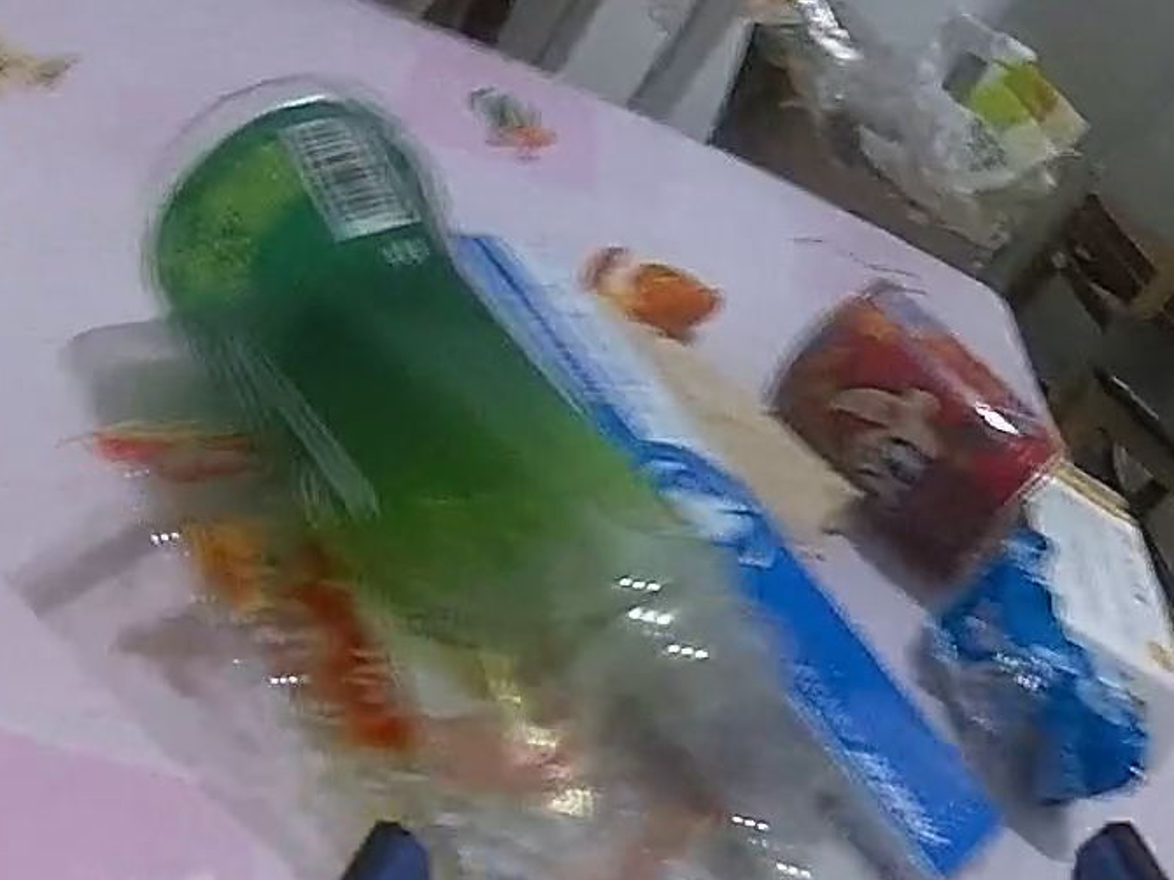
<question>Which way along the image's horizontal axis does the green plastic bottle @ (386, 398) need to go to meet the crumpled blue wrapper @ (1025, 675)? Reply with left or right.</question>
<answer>right</answer>
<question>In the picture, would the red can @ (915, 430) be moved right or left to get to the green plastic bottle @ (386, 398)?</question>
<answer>left</answer>
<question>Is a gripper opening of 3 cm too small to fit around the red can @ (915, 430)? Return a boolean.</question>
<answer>true</answer>
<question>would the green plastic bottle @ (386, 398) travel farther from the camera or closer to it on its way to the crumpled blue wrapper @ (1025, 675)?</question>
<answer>farther</answer>
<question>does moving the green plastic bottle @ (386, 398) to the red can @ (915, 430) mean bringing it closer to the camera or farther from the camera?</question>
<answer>farther</answer>
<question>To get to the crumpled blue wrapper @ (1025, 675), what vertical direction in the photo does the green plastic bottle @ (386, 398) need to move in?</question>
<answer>down</answer>
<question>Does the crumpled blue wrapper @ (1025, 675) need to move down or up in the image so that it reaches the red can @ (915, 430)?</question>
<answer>up</answer>
